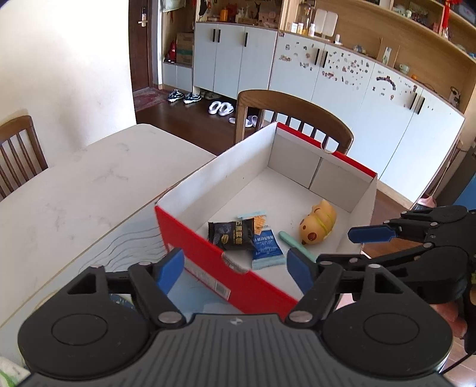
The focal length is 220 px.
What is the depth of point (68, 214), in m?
0.32
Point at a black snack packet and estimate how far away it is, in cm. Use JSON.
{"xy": [231, 235], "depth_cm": 29.7}
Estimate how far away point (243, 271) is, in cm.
19.2
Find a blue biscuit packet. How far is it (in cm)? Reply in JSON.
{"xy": [266, 246], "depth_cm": 31.1}
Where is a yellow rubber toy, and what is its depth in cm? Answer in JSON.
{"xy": [317, 225], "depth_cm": 31.3}
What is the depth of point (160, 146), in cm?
48.3
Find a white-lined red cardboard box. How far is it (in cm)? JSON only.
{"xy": [208, 253], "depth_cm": 21.0}
